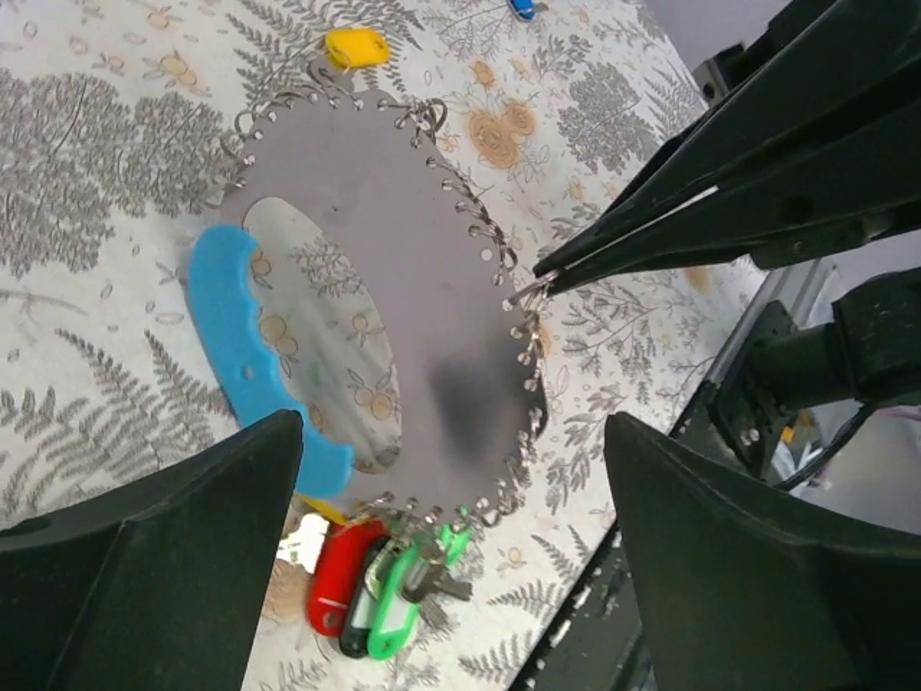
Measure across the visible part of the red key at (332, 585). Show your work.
Real span ≈ 4.1 cm
Endpoints: (314, 625), (361, 524)
Span in the image = √((361 − 314)² + (625 − 524)²) = 111 px
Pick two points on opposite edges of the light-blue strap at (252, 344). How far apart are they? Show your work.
Real span ≈ 11.4 cm
Endpoints: (201, 234), (324, 498)
Span in the image = √((324 − 201)² + (498 − 234)²) = 291 px
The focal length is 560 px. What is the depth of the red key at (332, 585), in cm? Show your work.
Depth = focal length × real span ÷ span in the image = 560 × 4.1 ÷ 111 = 20.7 cm
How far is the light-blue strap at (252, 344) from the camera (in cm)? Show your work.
Depth = focal length × real span ÷ span in the image = 560 × 11.4 ÷ 291 = 21.9 cm
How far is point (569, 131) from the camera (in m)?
0.432
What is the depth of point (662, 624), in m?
0.109
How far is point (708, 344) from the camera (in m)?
0.456
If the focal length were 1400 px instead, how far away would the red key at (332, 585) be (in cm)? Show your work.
Depth = focal length × real span ÷ span in the image = 1400 × 4.1 ÷ 111 = 51.7 cm
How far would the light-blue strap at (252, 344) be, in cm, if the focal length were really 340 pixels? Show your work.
Depth = focal length × real span ÷ span in the image = 340 × 11.4 ÷ 291 = 13.3 cm
